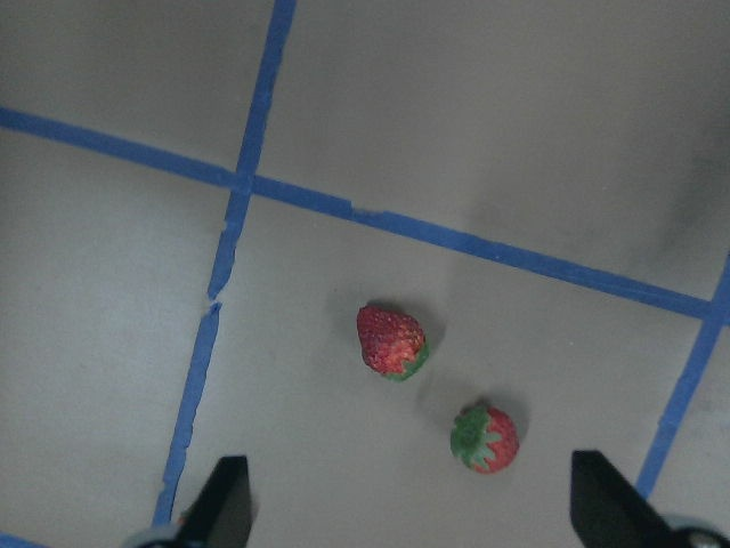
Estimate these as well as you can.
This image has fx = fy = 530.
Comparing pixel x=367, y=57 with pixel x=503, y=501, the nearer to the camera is pixel x=367, y=57.
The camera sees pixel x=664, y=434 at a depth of 10.9 inches.
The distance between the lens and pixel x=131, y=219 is 10.5 inches.
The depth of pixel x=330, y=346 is 10.8 inches.
